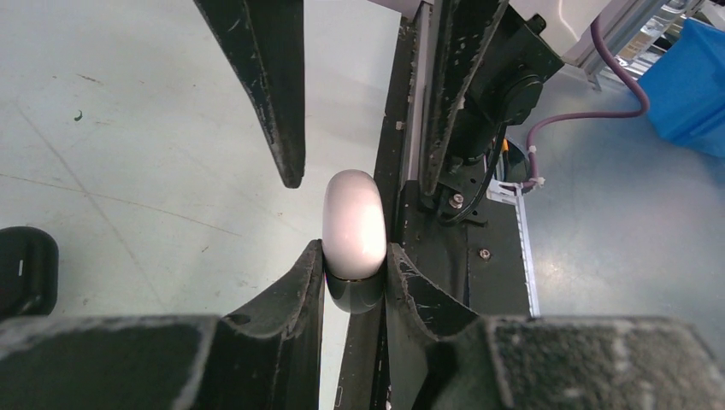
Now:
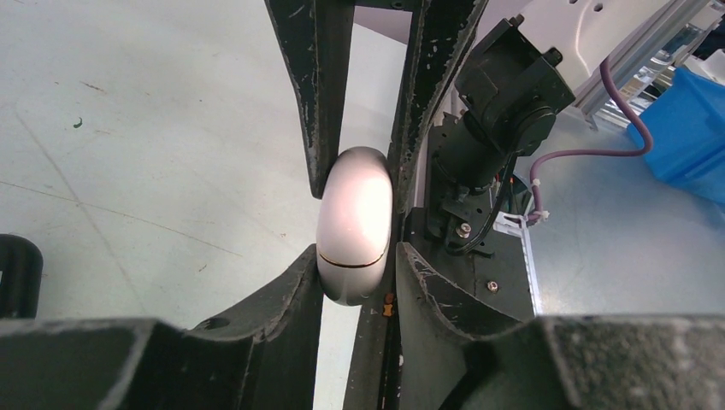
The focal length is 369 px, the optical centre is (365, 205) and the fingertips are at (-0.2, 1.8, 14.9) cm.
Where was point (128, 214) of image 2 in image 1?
[133, 202]
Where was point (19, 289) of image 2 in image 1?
[39, 277]
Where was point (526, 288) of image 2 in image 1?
[518, 254]
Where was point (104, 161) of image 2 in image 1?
[106, 152]
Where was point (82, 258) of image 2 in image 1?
[94, 244]
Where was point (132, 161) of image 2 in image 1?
[133, 150]
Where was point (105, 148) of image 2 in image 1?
[106, 139]
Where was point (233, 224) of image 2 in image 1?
[232, 206]
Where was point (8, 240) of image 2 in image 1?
[26, 232]
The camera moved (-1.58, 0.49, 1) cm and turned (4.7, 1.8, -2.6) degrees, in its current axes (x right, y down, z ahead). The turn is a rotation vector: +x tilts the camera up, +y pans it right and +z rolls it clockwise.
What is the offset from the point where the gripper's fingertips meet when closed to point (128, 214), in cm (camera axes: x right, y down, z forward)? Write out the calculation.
In image 1: (133, 202)
Lens distortion: small, but there's too little parallax to triangulate reliably
Depth by eye ≈ 25.5 cm
Right of the camera = (x − centre x) × depth / focal length = (128 − 365) × 25.5 / 369 = -16.4 cm
Down from the camera = (y − centre y) × depth / focal length = (214 − 205) × 25.5 / 369 = 0.6 cm
Offset = (right, down, depth) − fingertips = (-16.4, 0.6, 25.5) − (-0.2, 1.8, 14.9) = (-16.2, -1.2, 10.6) cm
Between the fingers? no
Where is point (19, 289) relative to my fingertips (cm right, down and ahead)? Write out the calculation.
In image 1: (39, 277)
Lens distortion: small, but there's too little parallax to triangulate reliably
Depth by eye ≈ 18.9 cm
Right of the camera ≈ -17.9 cm
Down from the camera ≈ 4.4 cm
Offset = (right, down, depth) − fingertips = (-17.9, 4.4, 18.9) − (-0.2, 1.8, 14.9) = (-17.7, 2.6, 4.0) cm
Between the fingers? no
